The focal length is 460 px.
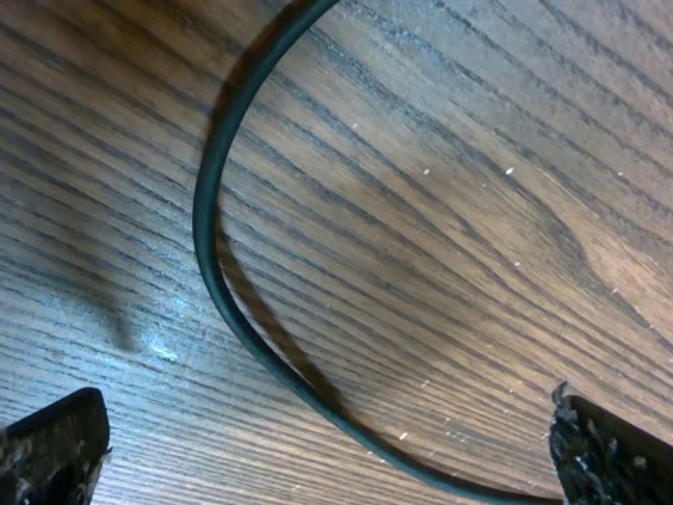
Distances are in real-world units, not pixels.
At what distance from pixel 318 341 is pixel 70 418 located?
0.185 feet

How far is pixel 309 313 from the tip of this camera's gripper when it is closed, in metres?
0.026

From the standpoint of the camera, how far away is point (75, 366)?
0.107 metres

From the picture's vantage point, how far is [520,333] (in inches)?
5.07

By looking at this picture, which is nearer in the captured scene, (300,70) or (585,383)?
(300,70)

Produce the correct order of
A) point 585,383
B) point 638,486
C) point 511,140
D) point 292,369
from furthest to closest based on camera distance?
1. point 585,383
2. point 292,369
3. point 511,140
4. point 638,486

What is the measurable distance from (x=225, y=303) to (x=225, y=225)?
19 millimetres

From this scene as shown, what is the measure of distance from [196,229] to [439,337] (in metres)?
0.070

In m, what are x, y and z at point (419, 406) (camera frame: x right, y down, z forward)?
(0.025, 0.046, 0.137)

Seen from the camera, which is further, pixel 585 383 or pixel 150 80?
pixel 585 383

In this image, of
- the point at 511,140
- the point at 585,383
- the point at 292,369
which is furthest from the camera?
the point at 585,383

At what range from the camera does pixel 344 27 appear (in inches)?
3.18

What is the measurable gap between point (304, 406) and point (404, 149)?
3.00 inches

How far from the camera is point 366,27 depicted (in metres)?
0.082

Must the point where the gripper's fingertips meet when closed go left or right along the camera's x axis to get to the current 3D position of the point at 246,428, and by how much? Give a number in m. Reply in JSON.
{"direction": "left", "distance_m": 0.024}

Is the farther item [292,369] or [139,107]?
[292,369]

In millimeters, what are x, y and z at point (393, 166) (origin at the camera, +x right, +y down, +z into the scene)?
(12, -18, 96)

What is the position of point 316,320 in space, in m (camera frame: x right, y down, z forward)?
(-0.005, 0.017, 0.113)

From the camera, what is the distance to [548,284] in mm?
121

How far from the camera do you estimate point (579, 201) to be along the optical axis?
0.358 ft

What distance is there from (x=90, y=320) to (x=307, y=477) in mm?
85

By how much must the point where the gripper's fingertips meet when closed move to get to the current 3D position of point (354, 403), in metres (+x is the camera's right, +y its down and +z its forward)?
(0.006, 0.009, 0.036)

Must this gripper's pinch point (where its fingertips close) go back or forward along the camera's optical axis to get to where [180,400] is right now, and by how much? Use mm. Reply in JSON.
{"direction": "forward", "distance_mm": 23}

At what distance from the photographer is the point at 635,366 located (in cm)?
14.6

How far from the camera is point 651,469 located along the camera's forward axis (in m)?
0.067

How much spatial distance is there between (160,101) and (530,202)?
0.083 meters

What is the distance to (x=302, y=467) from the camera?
0.142m
